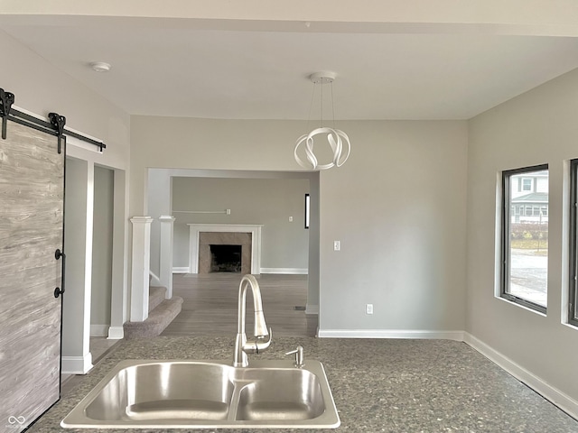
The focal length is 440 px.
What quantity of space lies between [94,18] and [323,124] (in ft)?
11.2

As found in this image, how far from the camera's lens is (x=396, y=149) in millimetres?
4914

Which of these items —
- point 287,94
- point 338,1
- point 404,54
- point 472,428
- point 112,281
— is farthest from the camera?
point 112,281

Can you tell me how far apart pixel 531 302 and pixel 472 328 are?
3.52 feet

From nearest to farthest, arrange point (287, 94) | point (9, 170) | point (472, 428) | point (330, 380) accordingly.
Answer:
point (472, 428), point (330, 380), point (9, 170), point (287, 94)

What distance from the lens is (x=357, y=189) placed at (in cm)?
492

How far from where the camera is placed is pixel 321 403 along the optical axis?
1409 mm

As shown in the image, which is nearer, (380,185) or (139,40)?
(139,40)

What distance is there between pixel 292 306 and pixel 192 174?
2.55 metres

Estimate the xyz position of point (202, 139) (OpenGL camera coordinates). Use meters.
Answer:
(-0.97, 0.87, -4.91)

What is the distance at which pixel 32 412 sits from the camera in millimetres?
2678

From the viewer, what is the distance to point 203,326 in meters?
5.56

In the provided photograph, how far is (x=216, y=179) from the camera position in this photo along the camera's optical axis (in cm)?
1022

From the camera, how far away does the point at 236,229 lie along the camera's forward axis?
1030 centimetres

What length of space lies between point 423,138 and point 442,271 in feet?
5.00

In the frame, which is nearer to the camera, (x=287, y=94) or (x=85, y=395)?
(x=85, y=395)

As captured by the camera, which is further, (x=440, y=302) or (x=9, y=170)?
(x=440, y=302)

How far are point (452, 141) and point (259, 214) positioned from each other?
19.9 ft

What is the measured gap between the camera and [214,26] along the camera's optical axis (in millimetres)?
1837

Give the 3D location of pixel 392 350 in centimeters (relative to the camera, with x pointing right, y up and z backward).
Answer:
(43, -56, -181)

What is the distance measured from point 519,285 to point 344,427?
344 centimetres

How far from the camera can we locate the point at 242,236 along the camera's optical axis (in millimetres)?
10320

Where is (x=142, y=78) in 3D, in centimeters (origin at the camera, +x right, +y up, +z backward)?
(-118, 111, -349)
